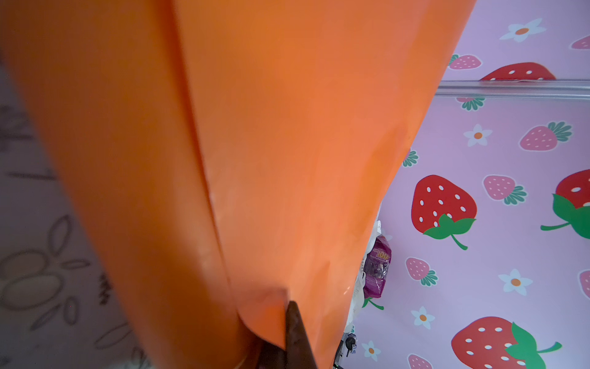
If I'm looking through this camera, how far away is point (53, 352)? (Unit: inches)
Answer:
2 in
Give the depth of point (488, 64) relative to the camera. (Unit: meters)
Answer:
0.51 m
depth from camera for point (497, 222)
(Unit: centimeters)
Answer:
57 cm
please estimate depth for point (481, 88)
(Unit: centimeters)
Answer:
58 cm
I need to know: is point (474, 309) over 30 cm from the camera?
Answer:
yes
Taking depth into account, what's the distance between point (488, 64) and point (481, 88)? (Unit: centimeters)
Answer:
9 cm
